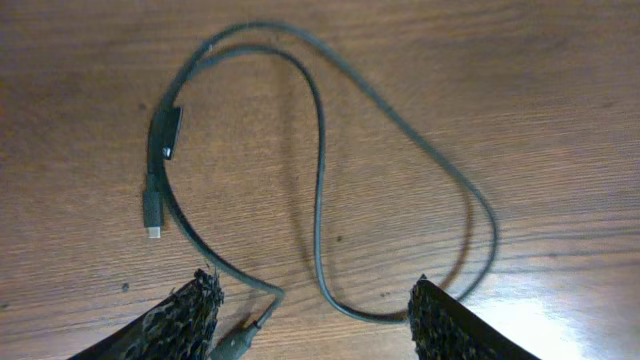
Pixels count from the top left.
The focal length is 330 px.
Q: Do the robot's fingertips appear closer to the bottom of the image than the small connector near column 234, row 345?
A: no
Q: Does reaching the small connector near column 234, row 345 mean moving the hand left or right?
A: left
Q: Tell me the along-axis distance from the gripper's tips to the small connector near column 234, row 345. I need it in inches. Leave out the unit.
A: 2.7
